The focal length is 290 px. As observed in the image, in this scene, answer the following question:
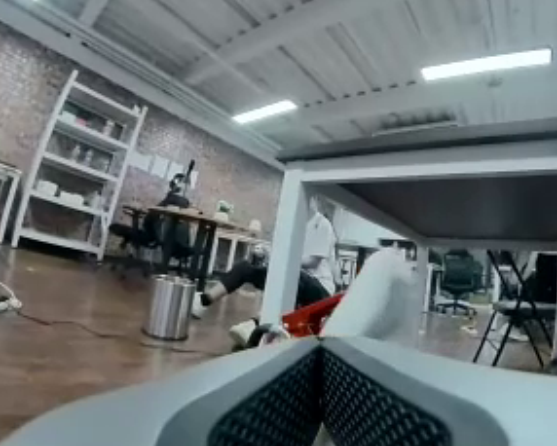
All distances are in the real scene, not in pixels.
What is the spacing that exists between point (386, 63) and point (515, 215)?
10.321ft

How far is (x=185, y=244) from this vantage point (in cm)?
364.5

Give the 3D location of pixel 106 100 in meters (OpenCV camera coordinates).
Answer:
(-2.050, -1.370, 3.066)

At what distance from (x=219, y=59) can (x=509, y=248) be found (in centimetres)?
340.7

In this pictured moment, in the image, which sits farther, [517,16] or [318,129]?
[318,129]

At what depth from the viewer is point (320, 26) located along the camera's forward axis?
96.73 inches

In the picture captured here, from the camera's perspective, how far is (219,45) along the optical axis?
3.446 m

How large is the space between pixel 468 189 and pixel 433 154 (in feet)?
0.890

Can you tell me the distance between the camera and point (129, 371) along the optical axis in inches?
39.04

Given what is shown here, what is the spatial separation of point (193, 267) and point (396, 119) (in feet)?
12.383

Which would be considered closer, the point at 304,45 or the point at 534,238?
the point at 534,238

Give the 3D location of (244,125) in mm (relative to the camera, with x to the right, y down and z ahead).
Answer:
(-640, -1742, 5119)

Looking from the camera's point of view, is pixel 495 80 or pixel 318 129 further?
pixel 318 129

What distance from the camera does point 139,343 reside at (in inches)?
50.48

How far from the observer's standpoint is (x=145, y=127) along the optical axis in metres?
4.107

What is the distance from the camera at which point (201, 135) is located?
4839 mm

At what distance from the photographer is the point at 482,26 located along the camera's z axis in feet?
6.954

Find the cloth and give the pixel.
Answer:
[380, 287]
